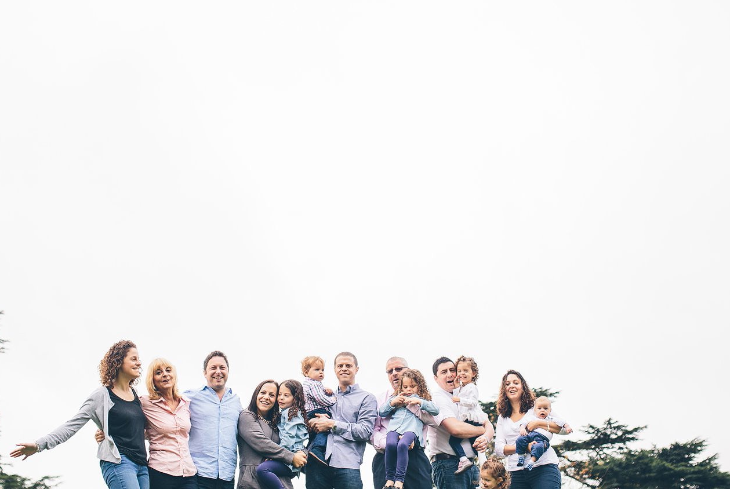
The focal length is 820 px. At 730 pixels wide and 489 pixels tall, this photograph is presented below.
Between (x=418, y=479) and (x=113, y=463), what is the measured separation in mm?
3308

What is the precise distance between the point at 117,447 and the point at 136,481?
37 centimetres

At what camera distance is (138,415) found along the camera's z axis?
8280mm

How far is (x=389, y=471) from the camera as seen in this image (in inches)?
355

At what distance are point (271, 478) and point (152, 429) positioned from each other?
1359mm

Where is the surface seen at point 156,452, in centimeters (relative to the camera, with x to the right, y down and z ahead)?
(-214, 214, 846)

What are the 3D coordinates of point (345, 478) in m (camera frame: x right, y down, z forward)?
(-0.22, 2.58, 9.09)

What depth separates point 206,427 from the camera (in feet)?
29.2

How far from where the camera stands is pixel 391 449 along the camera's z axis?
9079 millimetres

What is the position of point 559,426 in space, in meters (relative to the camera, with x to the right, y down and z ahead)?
(2.22, 2.07, 9.41)

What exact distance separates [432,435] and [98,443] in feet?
12.3

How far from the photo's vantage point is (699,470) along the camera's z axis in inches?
1152

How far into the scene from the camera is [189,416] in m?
8.93

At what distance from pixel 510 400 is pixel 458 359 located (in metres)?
0.82

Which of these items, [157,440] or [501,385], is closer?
[157,440]

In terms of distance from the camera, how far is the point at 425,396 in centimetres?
944

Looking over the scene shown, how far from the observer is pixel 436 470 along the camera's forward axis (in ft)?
31.3

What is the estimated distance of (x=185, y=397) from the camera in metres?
9.02

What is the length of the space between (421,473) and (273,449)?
5.48 feet
